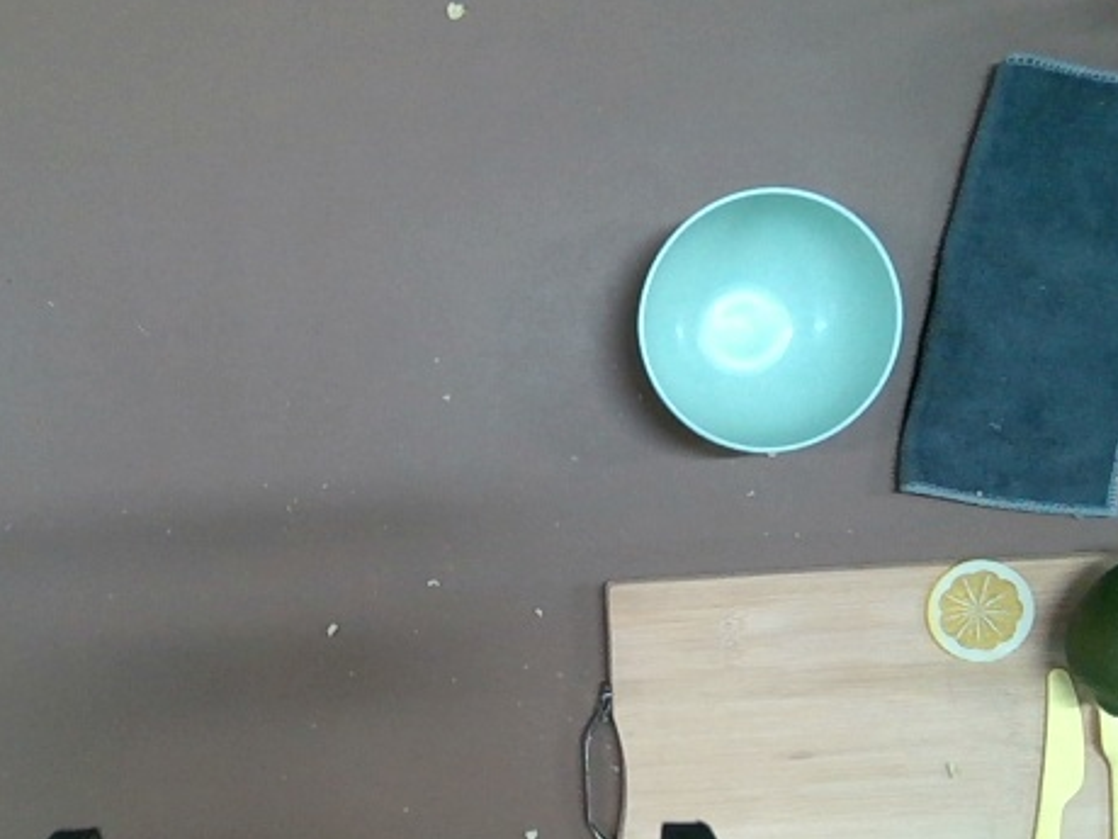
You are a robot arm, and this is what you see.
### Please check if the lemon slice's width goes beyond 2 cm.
yes

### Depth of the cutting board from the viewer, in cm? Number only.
53.7

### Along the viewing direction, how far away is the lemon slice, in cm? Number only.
52.2

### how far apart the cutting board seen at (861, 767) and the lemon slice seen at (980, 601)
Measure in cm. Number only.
11.5

